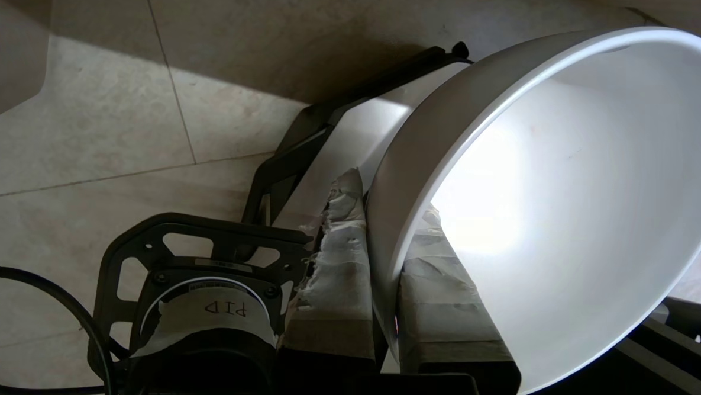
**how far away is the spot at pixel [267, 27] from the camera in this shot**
0.633 m

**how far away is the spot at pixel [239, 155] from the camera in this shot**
0.716 m

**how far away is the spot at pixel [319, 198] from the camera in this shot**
0.516 m

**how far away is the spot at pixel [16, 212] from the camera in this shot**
0.666 m

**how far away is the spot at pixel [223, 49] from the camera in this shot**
0.631 m

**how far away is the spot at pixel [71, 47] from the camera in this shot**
0.576 m

